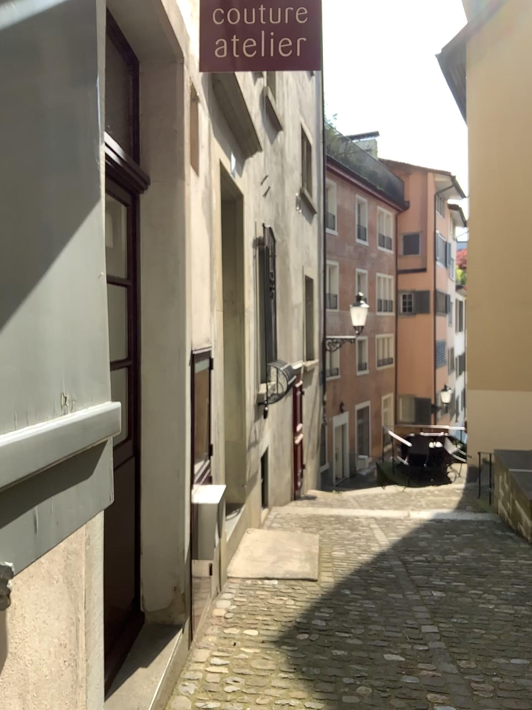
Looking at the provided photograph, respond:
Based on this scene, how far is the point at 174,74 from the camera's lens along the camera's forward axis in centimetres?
282

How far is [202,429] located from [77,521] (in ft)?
7.86

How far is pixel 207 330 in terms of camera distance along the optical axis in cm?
331

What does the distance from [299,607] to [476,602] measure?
1.17 metres

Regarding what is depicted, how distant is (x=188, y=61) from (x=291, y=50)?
2.75ft

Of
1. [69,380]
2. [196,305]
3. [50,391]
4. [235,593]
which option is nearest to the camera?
[50,391]

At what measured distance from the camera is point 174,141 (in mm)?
2855

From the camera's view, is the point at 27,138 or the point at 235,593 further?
the point at 235,593

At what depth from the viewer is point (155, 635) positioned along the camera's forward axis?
278 centimetres

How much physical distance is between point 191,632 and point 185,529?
57 cm

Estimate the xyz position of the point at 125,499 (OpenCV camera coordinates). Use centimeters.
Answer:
(-67, 69, 281)

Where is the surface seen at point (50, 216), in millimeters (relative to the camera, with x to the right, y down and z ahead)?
(-401, -252, 1096)

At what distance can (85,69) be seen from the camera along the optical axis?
1267 millimetres

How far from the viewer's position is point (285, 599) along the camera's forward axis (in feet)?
12.3

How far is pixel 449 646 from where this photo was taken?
3172 millimetres

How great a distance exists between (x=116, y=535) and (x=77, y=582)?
131cm

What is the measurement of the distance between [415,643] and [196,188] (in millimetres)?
2710

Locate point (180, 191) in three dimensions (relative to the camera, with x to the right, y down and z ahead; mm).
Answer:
(-429, -796, 2928)

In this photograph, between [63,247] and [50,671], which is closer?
[63,247]

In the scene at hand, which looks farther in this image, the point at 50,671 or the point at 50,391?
the point at 50,671

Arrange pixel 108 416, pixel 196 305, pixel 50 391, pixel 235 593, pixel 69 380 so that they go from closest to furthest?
pixel 50 391 < pixel 69 380 < pixel 108 416 < pixel 196 305 < pixel 235 593

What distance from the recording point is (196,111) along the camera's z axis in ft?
10.5

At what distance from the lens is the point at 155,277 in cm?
282
